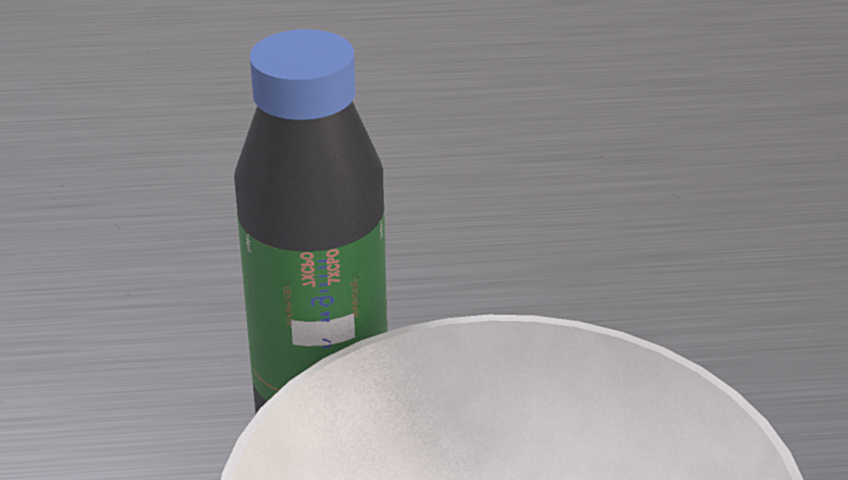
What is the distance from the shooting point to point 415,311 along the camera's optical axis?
570 millimetres

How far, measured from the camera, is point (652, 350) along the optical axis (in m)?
0.481

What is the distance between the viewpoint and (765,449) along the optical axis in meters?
0.449

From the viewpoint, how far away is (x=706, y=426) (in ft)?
1.540

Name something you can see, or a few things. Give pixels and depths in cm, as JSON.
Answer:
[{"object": "bottle", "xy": [308, 210], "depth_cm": 45.7}]

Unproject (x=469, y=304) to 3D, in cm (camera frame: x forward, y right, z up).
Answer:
(57.4, 1.7, -2.4)

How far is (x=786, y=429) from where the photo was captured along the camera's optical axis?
0.518m

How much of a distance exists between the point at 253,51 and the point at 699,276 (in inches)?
8.40

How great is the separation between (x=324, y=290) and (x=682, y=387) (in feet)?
0.368

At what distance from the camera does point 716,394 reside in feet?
1.532

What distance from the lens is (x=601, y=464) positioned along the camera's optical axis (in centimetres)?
48.6

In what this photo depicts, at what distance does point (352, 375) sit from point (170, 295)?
123mm

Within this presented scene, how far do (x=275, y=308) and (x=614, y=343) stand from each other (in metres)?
0.105

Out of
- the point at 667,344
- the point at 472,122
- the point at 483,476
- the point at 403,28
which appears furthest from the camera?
the point at 403,28

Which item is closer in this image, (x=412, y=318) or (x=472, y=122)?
(x=412, y=318)

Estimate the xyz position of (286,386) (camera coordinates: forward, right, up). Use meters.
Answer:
(0.468, -0.041, -0.044)

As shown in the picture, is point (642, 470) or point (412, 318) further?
point (412, 318)

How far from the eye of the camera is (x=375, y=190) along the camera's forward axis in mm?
468
